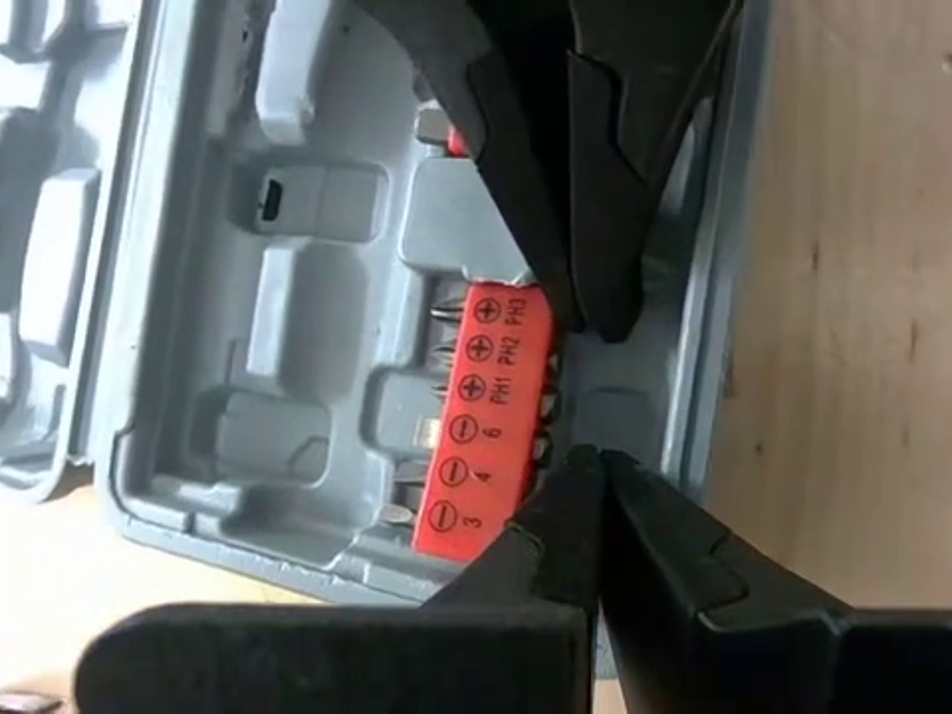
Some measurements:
For the red bit holder at <482, 467>, the width is 16 mm.
The length of the red bit holder at <482, 467> is about 45 mm.
